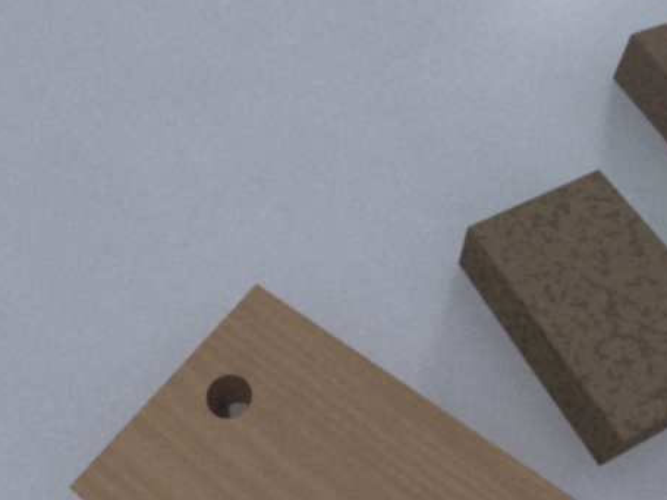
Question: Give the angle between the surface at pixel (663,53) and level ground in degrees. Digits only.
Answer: 1

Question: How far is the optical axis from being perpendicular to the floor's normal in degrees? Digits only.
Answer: 58

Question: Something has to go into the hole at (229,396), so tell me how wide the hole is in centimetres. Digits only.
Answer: 1.8

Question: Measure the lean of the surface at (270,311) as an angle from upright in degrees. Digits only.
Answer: 90

